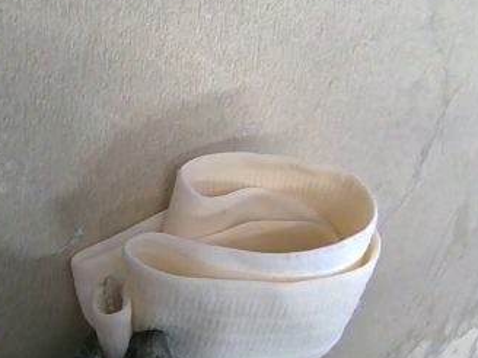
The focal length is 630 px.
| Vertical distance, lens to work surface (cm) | 10 |
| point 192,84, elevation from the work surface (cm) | 0 |
